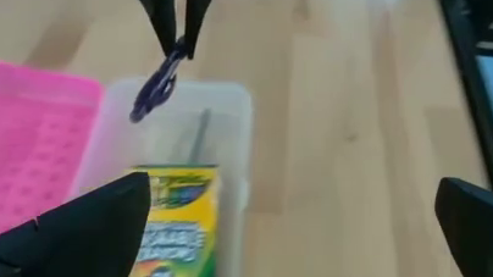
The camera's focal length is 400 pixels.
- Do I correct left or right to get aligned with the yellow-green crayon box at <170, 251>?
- I'm going with left.
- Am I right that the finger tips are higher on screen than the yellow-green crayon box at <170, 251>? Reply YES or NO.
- YES.
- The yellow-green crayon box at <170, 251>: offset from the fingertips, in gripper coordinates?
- Shift 7.1 cm left, 11.7 cm down and 12.9 cm forward.
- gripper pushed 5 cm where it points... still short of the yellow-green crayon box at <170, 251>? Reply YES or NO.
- YES
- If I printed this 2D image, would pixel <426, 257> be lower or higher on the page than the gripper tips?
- In the 2D image, pixel <426, 257> appears lower than the gripper tips.
